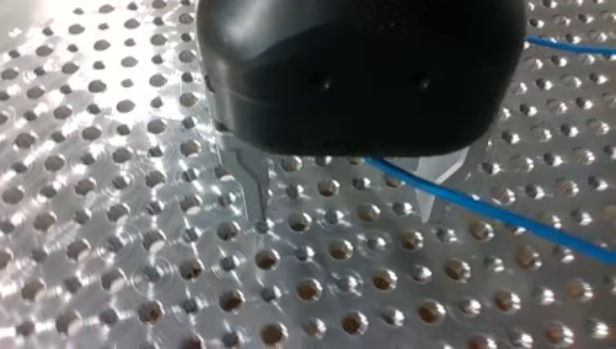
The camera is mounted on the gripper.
**Question:** what depth is point (240, 306) at
Give it in centimetres.
**Answer:** 16.0 centimeters

**Question:** So is point (384, 313) further from the camera than 40 centimeters, would you say? Yes or no?
**Answer:** no

**Question:** which one closer to camera, point (6, 31) or point (83, 217)?
**Answer:** point (83, 217)

**Question:** Looking at this photo, what's the depth of point (103, 300) (centimetres)?
**Answer:** 16.0 centimeters

**Question:** Does point (89, 288) sit beyond the 8 centimeters mark from the camera? Yes or no?
**Answer:** yes

